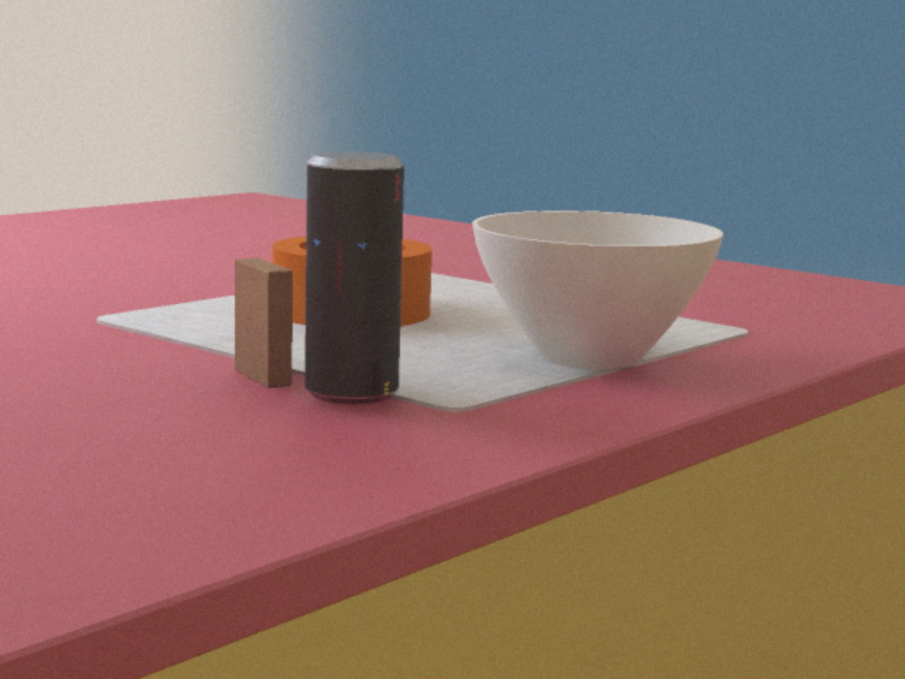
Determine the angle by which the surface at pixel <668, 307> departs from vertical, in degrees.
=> 31
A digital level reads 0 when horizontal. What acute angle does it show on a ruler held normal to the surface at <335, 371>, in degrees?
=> 0
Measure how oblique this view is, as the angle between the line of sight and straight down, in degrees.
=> 78
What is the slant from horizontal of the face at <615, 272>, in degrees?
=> 69
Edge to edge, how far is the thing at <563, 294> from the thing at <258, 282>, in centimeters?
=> 12.4
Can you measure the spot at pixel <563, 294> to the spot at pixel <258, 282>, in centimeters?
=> 17.8
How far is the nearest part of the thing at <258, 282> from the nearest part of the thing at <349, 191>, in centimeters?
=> 1.8
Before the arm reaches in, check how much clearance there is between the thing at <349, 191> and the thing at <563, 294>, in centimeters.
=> 7.8
